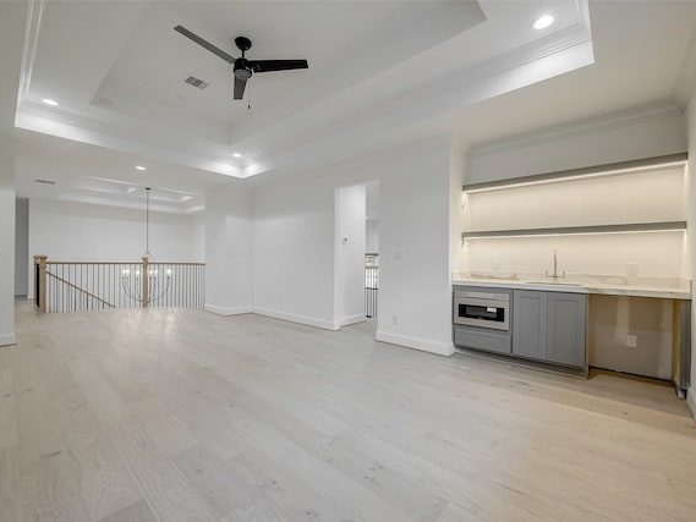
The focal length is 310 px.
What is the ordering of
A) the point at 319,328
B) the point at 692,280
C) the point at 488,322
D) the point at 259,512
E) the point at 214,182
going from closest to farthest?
the point at 259,512 → the point at 692,280 → the point at 488,322 → the point at 319,328 → the point at 214,182

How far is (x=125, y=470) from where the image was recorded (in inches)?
64.8

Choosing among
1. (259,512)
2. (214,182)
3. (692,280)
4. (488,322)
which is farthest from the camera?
(214,182)

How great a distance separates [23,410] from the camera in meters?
2.25

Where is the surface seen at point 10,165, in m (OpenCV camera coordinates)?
(-4.40, -1.24, 3.88)

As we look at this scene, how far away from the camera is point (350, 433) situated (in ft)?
6.92

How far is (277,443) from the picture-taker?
1.96 metres

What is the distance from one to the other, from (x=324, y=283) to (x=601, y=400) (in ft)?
12.1

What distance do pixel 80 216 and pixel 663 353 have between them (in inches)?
494

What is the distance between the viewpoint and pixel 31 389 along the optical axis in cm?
261

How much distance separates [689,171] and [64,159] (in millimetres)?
7679

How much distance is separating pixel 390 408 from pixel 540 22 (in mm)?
3219

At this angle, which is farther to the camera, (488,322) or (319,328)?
(319,328)

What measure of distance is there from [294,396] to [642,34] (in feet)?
12.1

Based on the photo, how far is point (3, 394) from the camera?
250 centimetres

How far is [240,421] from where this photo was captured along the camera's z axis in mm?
2207

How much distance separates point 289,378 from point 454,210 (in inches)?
109

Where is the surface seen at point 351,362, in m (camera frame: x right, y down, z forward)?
(0.03, 1.16, 3.59)

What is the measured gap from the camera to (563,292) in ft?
10.8

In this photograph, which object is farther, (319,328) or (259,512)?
(319,328)

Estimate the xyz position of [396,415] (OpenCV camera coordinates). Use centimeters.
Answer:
(36, 116, 239)

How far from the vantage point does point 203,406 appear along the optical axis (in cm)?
241

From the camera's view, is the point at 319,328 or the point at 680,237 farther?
the point at 319,328
